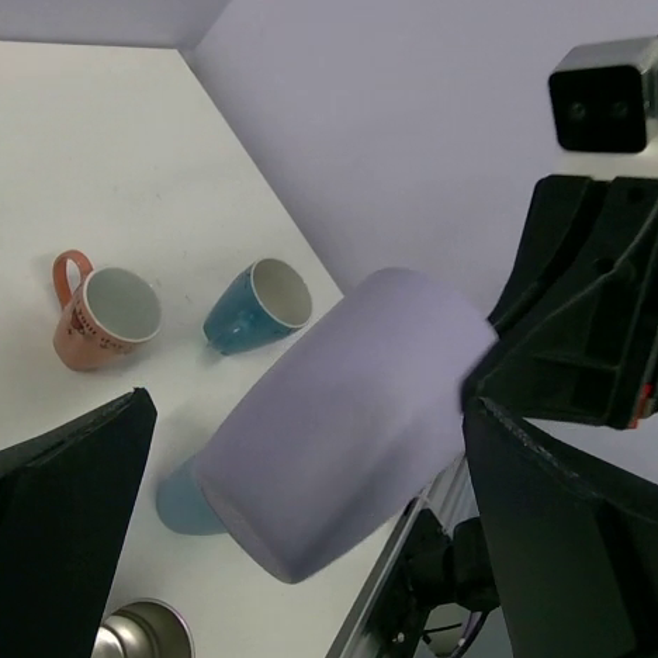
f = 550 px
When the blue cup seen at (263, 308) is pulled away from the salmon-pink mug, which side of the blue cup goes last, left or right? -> left
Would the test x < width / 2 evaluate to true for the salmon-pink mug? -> yes
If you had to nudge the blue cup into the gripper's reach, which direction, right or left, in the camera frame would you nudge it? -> right
